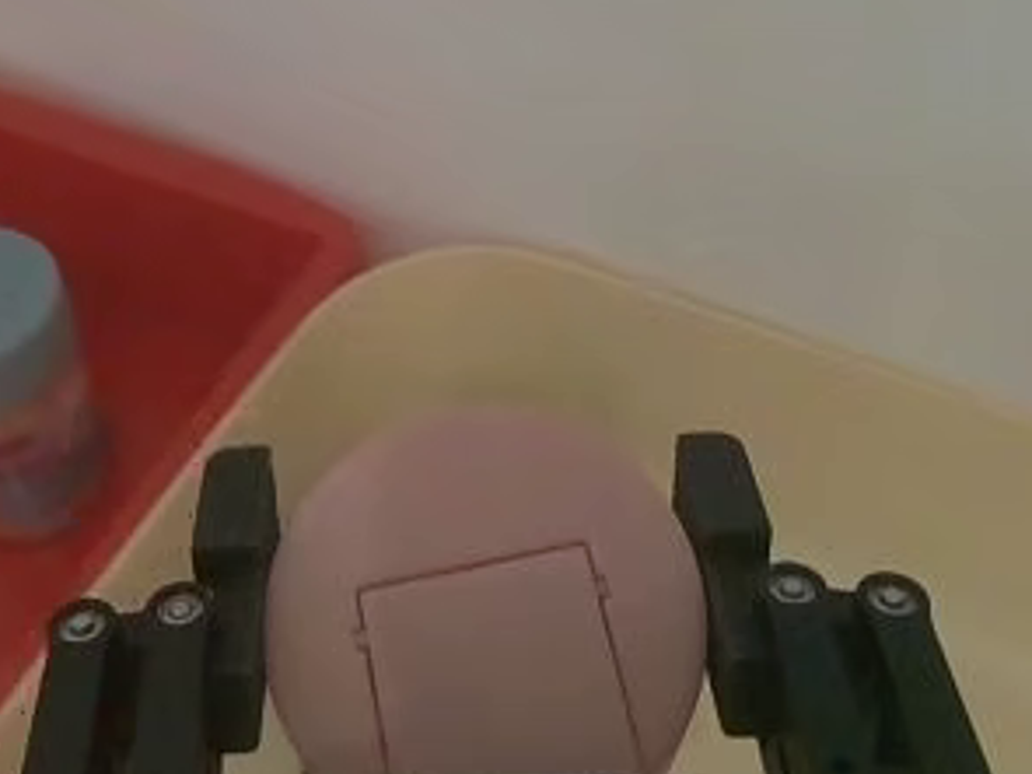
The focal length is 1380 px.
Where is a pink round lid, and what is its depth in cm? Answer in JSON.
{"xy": [481, 586], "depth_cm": 14.0}
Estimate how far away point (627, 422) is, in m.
0.379
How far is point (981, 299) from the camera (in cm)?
31.9
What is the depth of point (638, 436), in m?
0.380
